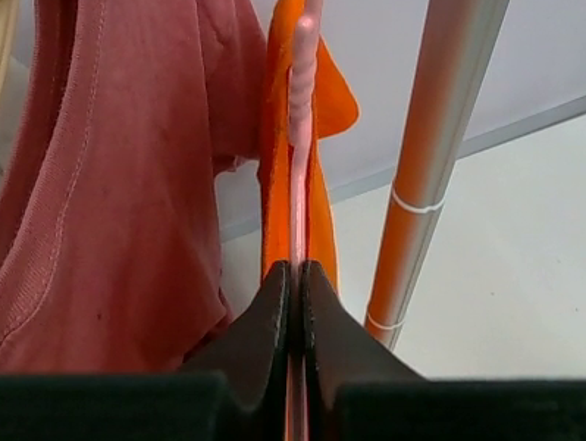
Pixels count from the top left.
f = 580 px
Looking at the spot at [75, 300] and the spot at [552, 102], the camera sits closer to the spot at [75, 300].
From the viewpoint of this photo, the spot at [59, 177] is 201 millimetres away.
Out of the spot at [107, 318] and the spot at [576, 134], closest to the camera is the spot at [107, 318].
Measured point to point, the spot at [386, 8] and the spot at [107, 318] are 364 millimetres apart.
The z-distance from the camera to the spot at [386, 8] is 493 millimetres.
